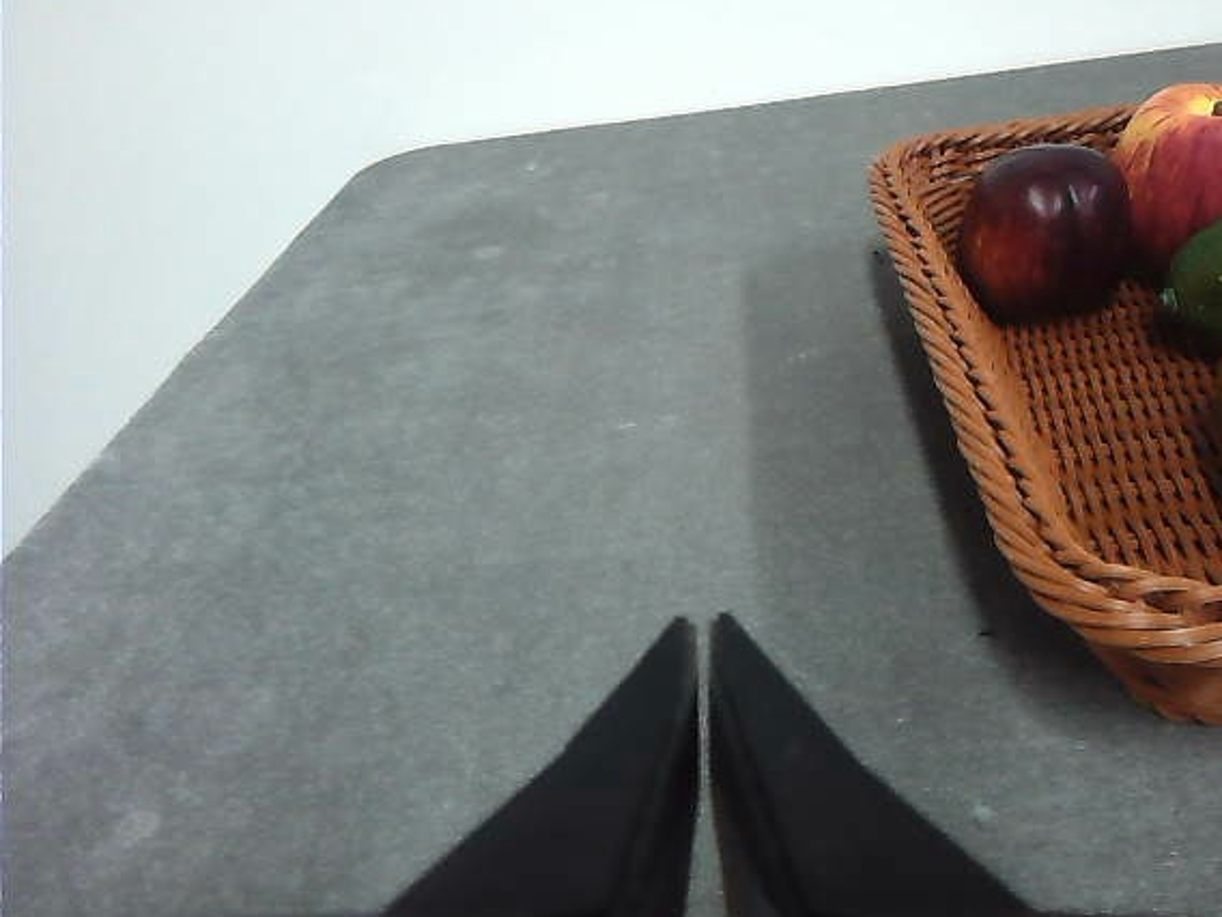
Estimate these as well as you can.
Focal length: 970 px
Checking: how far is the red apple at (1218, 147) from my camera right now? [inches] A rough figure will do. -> Approx. 13 inches.
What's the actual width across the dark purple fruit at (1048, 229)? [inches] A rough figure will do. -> Approx. 2 inches.
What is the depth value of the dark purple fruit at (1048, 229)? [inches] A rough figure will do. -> Approx. 14 inches.
